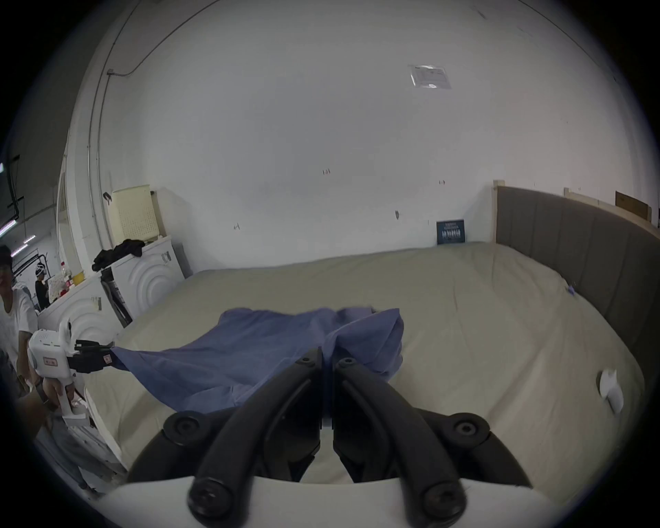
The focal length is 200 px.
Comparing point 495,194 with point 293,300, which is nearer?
point 293,300

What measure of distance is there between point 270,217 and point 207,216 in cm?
51.3

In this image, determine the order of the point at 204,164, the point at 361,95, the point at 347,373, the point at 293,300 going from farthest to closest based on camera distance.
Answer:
the point at 204,164 > the point at 361,95 > the point at 293,300 > the point at 347,373

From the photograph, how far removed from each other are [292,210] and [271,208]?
13.0 centimetres

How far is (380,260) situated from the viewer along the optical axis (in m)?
0.913

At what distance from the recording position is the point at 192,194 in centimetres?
112.5

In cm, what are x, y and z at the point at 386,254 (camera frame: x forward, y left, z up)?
(96.8, -28.5, 5.2)

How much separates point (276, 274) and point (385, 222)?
2.095ft

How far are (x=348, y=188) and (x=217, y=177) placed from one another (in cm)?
85.3

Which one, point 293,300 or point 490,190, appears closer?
point 293,300

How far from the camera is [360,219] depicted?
1.033 meters

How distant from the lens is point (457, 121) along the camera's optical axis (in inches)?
28.35

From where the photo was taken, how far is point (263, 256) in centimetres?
121.2

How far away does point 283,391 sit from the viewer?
6.5cm

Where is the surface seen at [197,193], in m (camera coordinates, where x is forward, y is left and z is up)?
(1.118, 0.942, 0.501)

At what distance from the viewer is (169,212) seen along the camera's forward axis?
4.014 feet

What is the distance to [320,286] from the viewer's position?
770 millimetres

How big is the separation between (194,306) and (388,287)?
0.865 metres

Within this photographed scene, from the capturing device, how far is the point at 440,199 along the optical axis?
915mm

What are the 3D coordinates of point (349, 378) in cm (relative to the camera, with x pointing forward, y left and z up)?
(7.6, -0.8, -5.0)

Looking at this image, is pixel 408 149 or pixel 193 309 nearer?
pixel 193 309

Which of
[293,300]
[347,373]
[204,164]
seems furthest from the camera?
[204,164]

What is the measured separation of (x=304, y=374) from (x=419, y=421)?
0.172 ft
